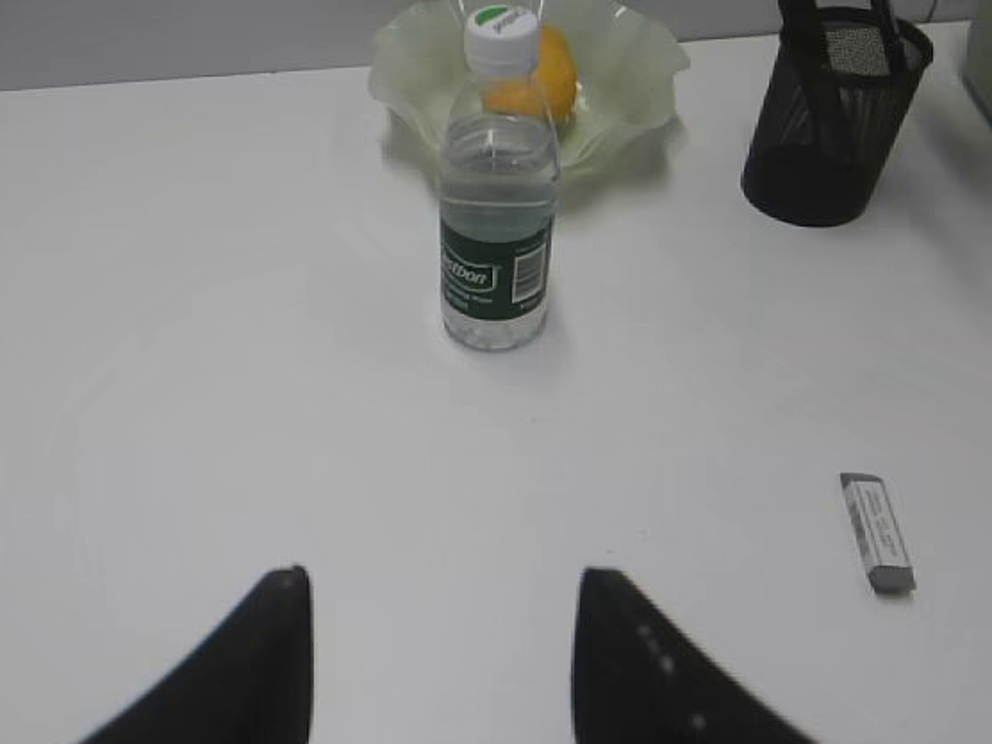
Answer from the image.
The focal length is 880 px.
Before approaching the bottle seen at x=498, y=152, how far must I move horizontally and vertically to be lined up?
3.0 centimeters right; 3.7 centimeters up

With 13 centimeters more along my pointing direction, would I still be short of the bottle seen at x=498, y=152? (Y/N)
Y

